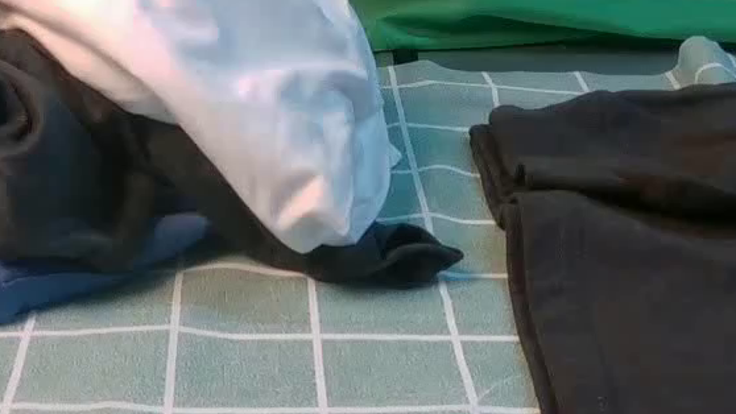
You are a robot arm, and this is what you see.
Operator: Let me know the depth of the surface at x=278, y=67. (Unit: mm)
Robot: Around 420 mm.
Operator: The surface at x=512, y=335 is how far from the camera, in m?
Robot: Around 0.400 m.
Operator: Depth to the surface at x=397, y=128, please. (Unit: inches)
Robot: Around 20.8 in.
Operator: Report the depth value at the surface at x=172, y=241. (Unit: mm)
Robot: Around 417 mm.
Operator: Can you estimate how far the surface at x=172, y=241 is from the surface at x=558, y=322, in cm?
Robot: Around 13.7 cm.
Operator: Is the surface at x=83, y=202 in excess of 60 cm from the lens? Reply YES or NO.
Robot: NO.
